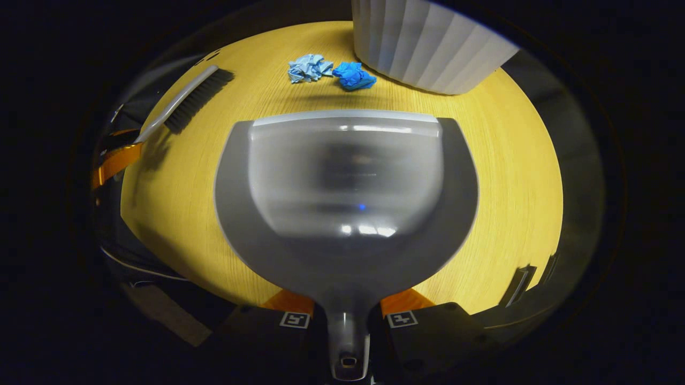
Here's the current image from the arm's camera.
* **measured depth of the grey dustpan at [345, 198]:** 6 inches
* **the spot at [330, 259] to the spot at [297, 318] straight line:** 3 inches
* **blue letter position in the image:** not in view
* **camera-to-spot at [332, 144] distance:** 6 inches
